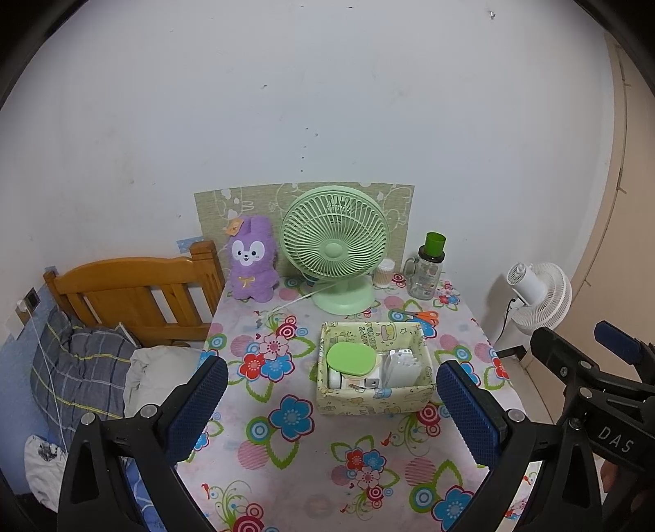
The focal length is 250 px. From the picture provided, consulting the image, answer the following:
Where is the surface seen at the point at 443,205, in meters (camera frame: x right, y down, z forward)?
(0.335, -0.240, 0.670)

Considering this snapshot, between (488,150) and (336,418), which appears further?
(488,150)

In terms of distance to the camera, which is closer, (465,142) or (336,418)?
(336,418)

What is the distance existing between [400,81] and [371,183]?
0.958 feet

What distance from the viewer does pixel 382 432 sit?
0.395 meters

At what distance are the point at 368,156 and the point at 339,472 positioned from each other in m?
0.686

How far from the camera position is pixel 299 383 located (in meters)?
0.480

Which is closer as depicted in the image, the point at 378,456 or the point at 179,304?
the point at 378,456

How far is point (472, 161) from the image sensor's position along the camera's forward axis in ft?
1.920

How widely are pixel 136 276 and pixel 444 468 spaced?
97.8 centimetres

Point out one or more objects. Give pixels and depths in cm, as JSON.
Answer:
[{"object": "green desk fan", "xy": [335, 250], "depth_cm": 47.4}, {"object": "wooden bed headboard", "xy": [135, 295], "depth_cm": 70.4}, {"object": "green-lidded container", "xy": [351, 359], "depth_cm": 46.1}, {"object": "purple plush rabbit", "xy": [251, 260], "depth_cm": 61.7}, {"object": "pale green patterned storage box", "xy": [375, 399], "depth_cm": 37.3}, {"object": "cotton-swab jar", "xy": [384, 273], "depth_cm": 70.1}]

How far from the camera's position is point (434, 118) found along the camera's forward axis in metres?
0.508

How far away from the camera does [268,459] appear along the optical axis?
0.351 meters

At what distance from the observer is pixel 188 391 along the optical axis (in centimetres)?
7.9

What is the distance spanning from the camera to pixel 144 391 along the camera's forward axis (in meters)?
0.477

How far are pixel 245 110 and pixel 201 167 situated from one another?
7.32 inches

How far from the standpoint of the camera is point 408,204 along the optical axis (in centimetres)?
66.4

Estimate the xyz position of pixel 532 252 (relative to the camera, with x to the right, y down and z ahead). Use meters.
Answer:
(0.860, -0.143, 0.810)
